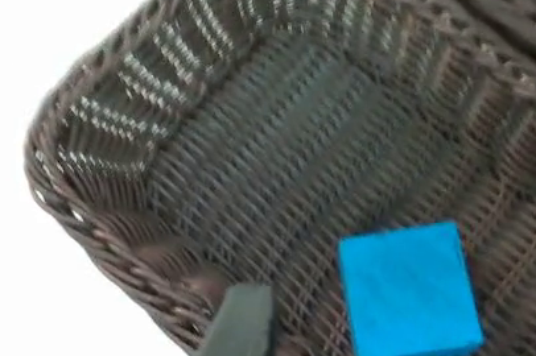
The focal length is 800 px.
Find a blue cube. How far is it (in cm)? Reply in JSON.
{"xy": [412, 307], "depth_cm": 32.5}
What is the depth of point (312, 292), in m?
0.380
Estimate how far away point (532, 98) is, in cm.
35.5
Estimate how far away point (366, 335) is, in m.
0.322
